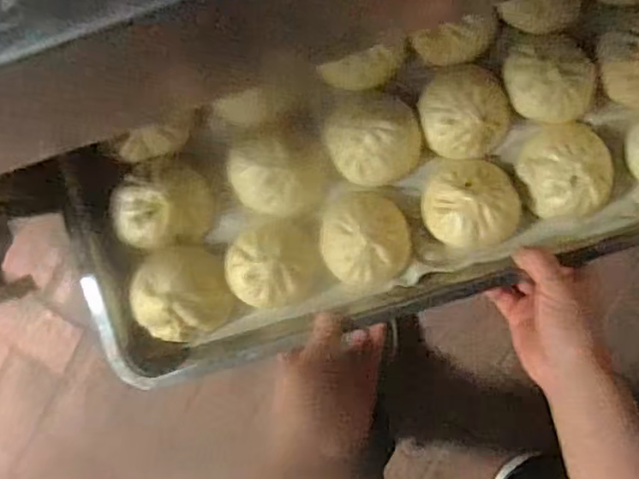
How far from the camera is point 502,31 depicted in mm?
481

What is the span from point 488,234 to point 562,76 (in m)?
0.15

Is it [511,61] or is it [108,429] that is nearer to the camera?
[511,61]

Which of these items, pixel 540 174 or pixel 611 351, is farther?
pixel 611 351

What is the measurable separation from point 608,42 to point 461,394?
31.28 inches

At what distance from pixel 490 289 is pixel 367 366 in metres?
0.64

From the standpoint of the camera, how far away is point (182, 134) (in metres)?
0.55

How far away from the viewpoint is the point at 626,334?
102.5cm

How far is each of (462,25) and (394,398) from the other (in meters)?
0.84

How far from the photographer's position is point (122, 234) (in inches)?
21.29

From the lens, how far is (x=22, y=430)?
47.19 inches

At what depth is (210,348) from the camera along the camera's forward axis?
574 mm

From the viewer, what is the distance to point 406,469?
44.31 inches

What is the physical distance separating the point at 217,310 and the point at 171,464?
69.2 cm

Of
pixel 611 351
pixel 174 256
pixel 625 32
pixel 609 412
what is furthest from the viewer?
pixel 611 351

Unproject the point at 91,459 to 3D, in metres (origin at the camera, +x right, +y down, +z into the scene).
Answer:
(-0.402, 0.395, 1.184)

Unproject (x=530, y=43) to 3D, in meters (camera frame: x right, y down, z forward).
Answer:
(0.183, -0.171, 0.470)

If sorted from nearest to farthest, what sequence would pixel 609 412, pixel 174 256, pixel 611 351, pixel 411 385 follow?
1. pixel 609 412
2. pixel 174 256
3. pixel 611 351
4. pixel 411 385

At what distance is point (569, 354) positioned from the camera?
42.2 centimetres

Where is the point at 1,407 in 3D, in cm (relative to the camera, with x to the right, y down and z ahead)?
(-55.9, 29.6, 119.5)

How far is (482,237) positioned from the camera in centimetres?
48.7

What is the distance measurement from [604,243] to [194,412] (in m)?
0.85

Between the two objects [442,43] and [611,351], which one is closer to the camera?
[442,43]
